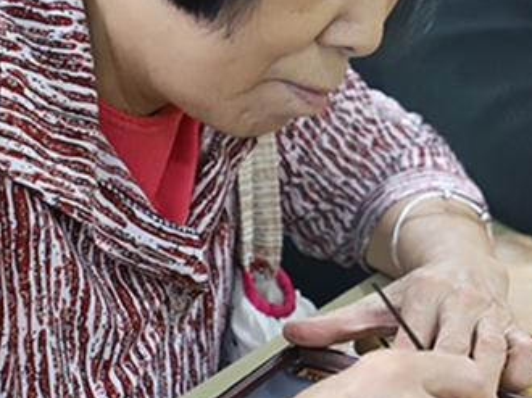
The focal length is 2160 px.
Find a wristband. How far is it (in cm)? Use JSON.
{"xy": [424, 199], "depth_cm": 124.9}
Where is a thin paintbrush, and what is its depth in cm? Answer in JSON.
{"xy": [423, 350], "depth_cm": 108.2}
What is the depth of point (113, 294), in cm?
106.5
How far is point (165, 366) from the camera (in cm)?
109.9
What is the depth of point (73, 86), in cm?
102.4
